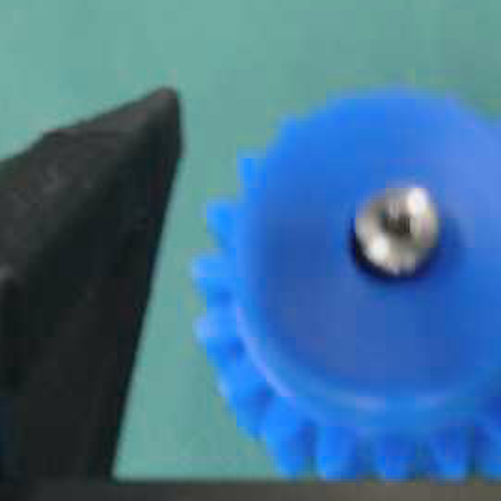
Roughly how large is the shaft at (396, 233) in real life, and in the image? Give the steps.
Physical size ≈ 1.3 cm
Endpoints: (396, 189), (396, 276)
Size in the image = 276 − 189 = 87 px
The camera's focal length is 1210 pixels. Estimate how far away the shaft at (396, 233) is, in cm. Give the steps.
Distance = focal length × physical size ÷ size in the image = 1210 × 1.3 ÷ 87 = 18.1 cm
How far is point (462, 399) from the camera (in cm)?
17.3
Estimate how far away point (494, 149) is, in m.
0.19
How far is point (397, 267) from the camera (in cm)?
17.7
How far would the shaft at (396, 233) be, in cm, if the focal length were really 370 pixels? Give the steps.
Distance = focal length × physical size ÷ size in the image = 370 × 1.3 ÷ 87 = 5.5 cm
